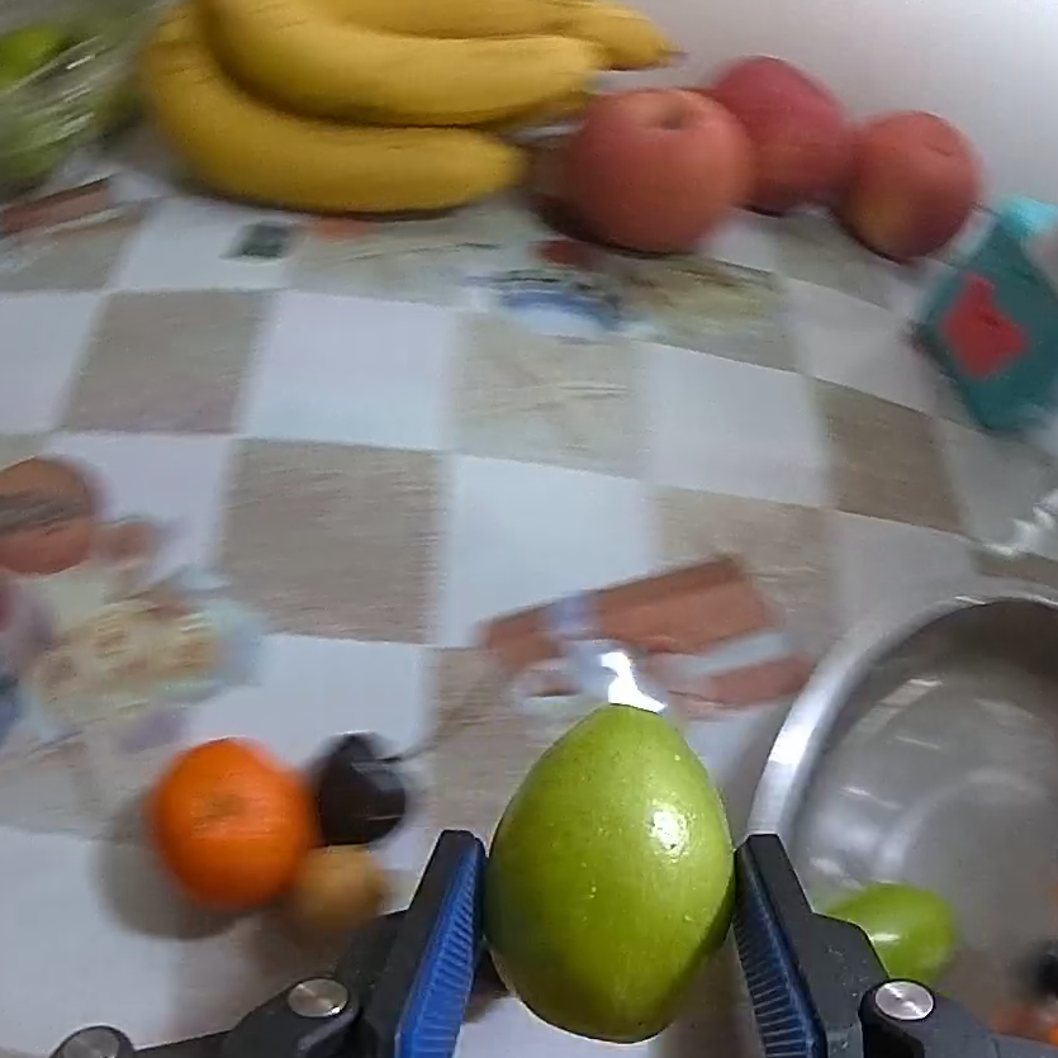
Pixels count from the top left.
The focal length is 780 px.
The green fruit near column 611, row 860 width (millimetres)? Just the number. 38
which one is more distant the green fruit near column 611, row 860 or the orange near column 231, row 815 orange
